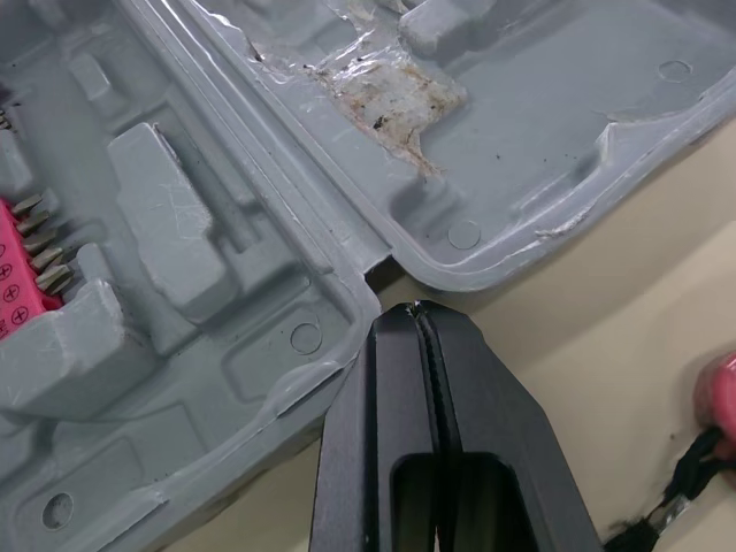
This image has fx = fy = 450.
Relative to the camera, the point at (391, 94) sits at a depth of 13.1 cm.
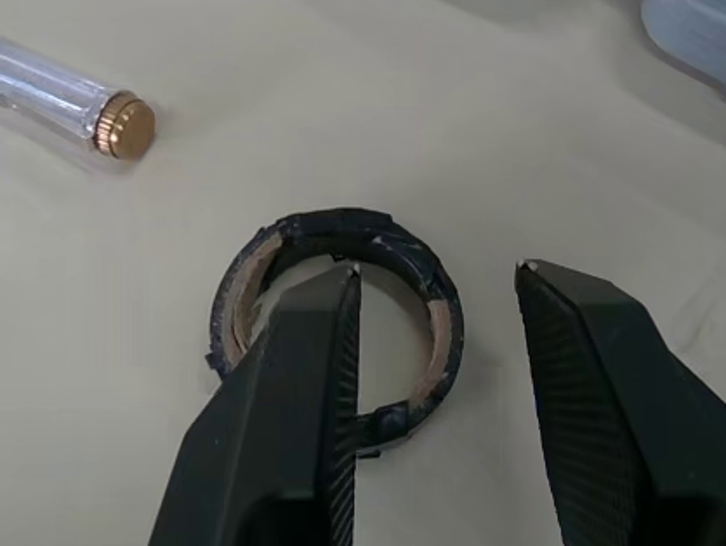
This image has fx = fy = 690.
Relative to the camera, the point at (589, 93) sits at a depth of 12.8 cm.
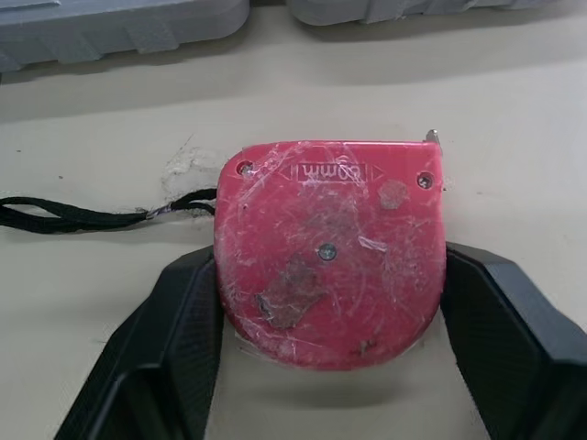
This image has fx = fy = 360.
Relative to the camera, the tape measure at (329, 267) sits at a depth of 8.3 cm.
